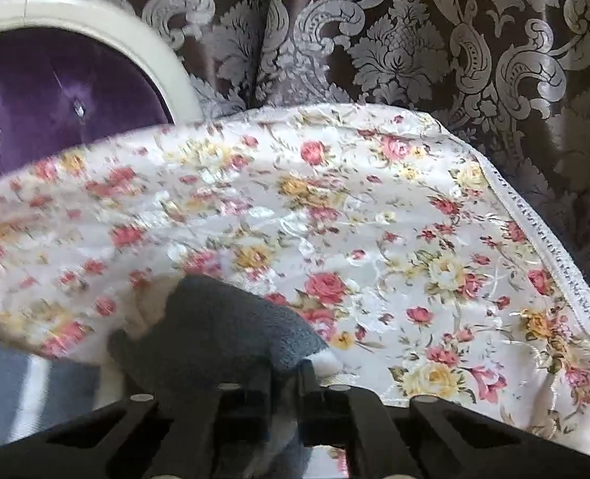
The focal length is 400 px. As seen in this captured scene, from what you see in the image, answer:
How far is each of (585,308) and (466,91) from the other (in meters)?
0.263

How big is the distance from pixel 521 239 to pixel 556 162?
4.57 inches

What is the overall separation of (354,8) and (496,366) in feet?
1.282

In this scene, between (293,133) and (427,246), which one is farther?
(293,133)

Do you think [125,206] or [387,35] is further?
[387,35]

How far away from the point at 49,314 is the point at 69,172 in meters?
0.185

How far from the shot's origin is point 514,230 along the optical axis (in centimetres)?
29.3

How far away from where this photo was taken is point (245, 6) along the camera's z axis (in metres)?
0.403

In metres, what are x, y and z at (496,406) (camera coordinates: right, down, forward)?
(0.104, 0.083, 0.173)

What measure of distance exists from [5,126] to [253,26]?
0.998 ft

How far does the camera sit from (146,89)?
15.30 inches

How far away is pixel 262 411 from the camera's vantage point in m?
0.092

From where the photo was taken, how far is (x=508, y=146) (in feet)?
1.214

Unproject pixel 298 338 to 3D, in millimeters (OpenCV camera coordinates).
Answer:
(1, 37, 147)

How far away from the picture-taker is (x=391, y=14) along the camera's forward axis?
16.72 inches

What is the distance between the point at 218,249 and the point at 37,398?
0.143m

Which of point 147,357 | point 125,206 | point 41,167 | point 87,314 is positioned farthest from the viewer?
point 41,167

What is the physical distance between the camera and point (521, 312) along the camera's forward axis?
218 mm

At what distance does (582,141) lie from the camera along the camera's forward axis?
0.970ft

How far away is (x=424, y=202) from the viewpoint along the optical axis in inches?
12.36

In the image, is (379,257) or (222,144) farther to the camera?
(222,144)

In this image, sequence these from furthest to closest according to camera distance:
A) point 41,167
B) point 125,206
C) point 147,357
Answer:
point 41,167 → point 125,206 → point 147,357

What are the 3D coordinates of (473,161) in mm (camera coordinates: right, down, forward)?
(160, -73, 330)
